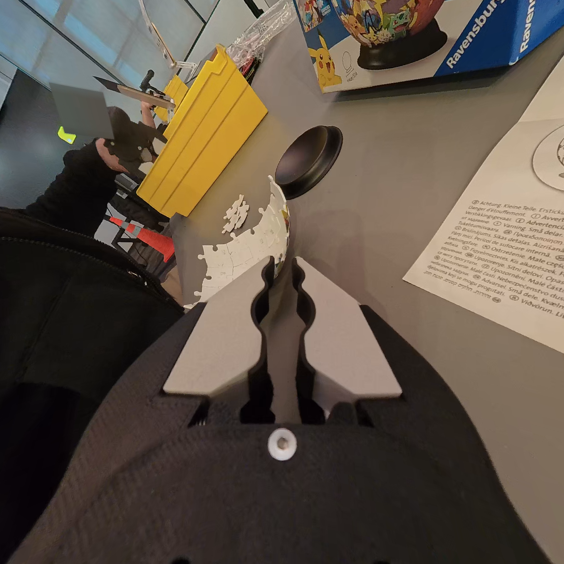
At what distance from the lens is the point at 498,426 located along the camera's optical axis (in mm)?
92

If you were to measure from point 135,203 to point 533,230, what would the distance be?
2270 millimetres

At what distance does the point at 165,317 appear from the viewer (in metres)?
0.294

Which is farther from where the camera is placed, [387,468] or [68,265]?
[68,265]

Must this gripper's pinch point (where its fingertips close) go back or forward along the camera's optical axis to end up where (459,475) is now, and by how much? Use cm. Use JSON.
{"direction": "back", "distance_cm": 10.4}

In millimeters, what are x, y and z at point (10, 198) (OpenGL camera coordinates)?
(-3038, 931, -2647)

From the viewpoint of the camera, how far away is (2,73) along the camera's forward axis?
3.088 metres

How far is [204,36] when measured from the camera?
3.743 meters

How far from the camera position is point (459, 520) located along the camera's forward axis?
4.0 cm

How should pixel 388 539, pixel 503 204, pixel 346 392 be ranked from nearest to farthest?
1. pixel 388 539
2. pixel 346 392
3. pixel 503 204

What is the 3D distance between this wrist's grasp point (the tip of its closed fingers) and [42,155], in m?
3.855

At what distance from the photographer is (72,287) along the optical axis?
234 mm

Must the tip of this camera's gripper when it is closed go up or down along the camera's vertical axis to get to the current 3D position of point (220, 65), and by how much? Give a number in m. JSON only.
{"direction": "up", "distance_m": 0.448}

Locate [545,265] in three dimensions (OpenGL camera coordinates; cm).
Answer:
(11.2, 0.7, -10.0)

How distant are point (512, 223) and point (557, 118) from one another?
0.194 feet

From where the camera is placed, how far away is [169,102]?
1090 millimetres

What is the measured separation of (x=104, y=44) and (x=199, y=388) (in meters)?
5.439

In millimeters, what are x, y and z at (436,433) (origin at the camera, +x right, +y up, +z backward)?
(36, -36, -55)

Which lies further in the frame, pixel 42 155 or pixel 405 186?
pixel 42 155

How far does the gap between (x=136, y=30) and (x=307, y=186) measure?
17.213ft

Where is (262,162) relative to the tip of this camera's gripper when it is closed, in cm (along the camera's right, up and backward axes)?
(-3.0, 16.2, -19.9)

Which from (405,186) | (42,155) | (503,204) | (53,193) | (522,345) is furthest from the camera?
(42,155)

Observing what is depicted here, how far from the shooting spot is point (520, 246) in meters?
0.108

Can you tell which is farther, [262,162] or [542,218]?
[262,162]

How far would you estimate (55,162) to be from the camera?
2.662m

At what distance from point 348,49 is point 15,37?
5.425 m

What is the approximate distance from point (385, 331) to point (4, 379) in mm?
269
